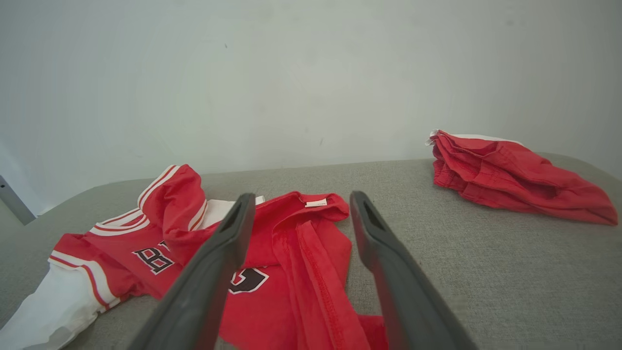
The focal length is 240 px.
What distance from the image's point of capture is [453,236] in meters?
0.235

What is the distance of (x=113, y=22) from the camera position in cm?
52.3

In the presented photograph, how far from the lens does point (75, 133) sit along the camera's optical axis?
68.9cm

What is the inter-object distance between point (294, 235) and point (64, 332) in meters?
0.228

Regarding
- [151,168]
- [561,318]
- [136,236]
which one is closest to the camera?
[561,318]

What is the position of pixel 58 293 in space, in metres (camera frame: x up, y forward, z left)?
(-0.126, 0.236, 0.266)

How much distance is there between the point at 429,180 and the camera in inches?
13.09

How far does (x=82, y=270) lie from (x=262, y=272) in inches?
7.77

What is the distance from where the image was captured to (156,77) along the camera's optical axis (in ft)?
1.849

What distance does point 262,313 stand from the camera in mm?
187

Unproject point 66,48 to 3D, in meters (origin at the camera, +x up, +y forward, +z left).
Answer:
(0.323, 0.571, 0.623)

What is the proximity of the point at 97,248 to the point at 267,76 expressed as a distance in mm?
421

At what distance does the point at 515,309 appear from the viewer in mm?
168

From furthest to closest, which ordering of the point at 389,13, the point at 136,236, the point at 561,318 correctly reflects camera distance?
the point at 389,13, the point at 136,236, the point at 561,318

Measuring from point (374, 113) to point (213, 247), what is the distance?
0.500 metres

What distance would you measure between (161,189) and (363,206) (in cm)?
29.7

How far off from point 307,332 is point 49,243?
43.8 cm

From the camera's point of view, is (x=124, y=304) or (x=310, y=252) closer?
(x=310, y=252)

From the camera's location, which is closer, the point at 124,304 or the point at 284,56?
the point at 124,304

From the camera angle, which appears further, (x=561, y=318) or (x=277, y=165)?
(x=277, y=165)

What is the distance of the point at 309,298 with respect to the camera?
0.582ft

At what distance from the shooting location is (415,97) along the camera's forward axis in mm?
490

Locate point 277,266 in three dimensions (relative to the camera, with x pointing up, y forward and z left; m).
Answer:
(-0.088, 0.229, 0.031)
